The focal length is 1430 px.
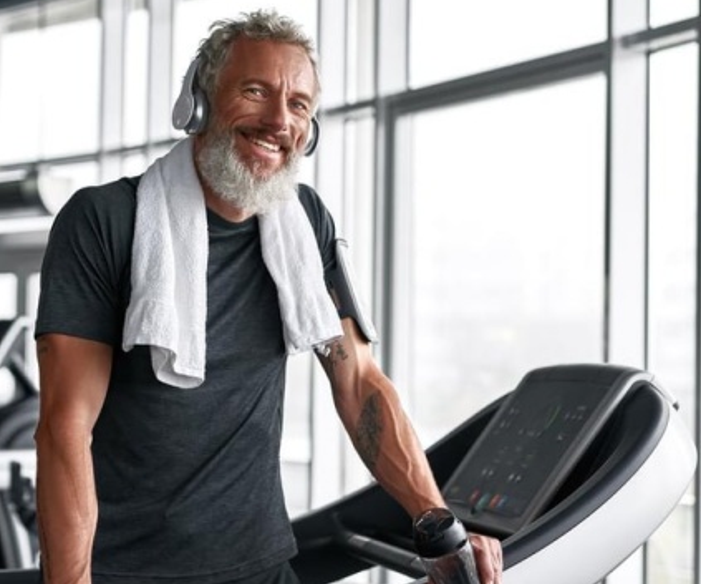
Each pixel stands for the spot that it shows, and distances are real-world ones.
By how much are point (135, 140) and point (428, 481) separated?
19.5ft

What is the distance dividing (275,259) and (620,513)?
59cm

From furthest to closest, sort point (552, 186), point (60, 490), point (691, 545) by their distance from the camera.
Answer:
point (552, 186) → point (691, 545) → point (60, 490)

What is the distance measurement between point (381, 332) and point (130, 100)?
2.46 meters

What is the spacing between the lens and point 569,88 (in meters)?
5.37

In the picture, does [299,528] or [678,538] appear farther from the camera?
[678,538]

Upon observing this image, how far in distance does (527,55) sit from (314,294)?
366 cm

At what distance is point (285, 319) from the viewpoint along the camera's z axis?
1997 mm

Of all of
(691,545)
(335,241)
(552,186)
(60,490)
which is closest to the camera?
(60,490)

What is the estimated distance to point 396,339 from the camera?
617 centimetres

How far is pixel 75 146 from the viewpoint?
8209 mm

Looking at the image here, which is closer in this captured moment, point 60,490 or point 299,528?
point 60,490

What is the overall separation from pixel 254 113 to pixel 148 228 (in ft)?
0.72

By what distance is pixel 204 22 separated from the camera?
7560 millimetres

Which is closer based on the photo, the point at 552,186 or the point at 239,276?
the point at 239,276

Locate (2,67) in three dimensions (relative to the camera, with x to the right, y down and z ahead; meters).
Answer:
(-2.18, -1.41, 8.88)

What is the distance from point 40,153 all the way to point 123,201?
6711 millimetres

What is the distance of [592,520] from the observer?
195cm

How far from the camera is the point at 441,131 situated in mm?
6058

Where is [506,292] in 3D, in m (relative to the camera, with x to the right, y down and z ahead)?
(0.62, 0.00, 5.72)

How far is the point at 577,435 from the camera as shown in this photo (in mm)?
2173

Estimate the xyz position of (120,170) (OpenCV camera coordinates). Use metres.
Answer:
(-1.27, -0.67, 7.81)

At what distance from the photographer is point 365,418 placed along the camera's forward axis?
6.91ft
